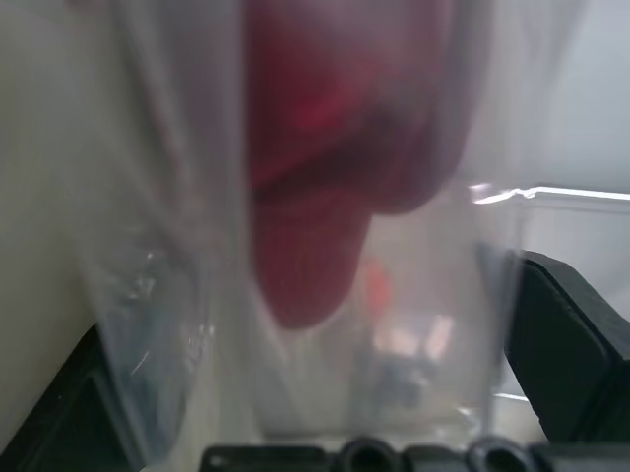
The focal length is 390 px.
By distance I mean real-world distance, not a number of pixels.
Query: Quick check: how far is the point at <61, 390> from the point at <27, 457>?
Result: 1.4 centimeters.
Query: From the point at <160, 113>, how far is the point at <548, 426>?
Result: 10.5 centimeters.
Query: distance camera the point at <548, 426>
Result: 6.3 centimeters.
